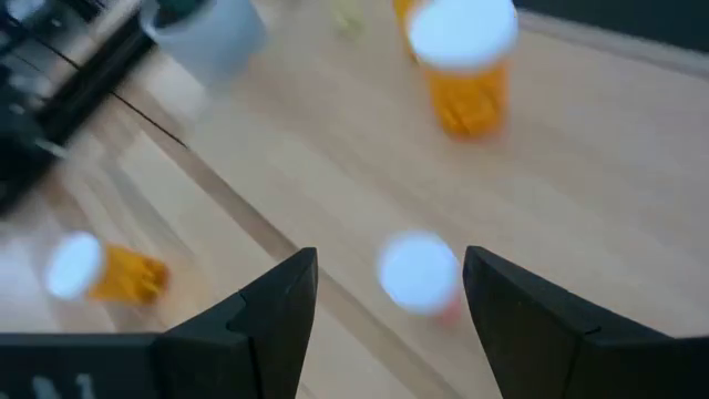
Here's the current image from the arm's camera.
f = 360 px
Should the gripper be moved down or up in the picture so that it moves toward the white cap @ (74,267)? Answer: Down.
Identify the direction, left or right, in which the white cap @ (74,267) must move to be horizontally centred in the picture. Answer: Right.
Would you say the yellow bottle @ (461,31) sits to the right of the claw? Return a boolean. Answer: True
